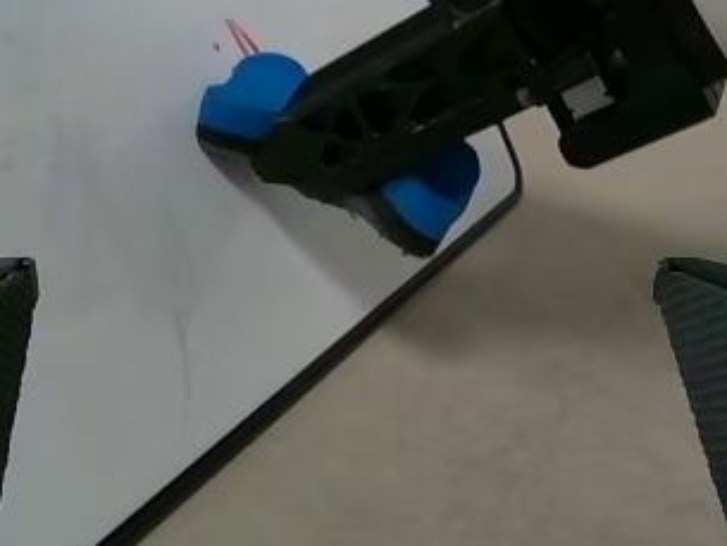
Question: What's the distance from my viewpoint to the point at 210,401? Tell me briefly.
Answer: I'd say 8.5 inches.

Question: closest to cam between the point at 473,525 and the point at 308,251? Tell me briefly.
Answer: The point at 473,525 is closer.

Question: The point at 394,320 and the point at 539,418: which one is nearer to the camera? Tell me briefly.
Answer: Going with the point at 539,418.

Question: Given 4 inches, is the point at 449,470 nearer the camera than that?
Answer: No.

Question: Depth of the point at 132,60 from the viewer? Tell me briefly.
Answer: Close to 8.6 inches.

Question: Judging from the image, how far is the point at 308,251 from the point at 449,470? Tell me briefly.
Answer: Straight line: 2.8 inches.

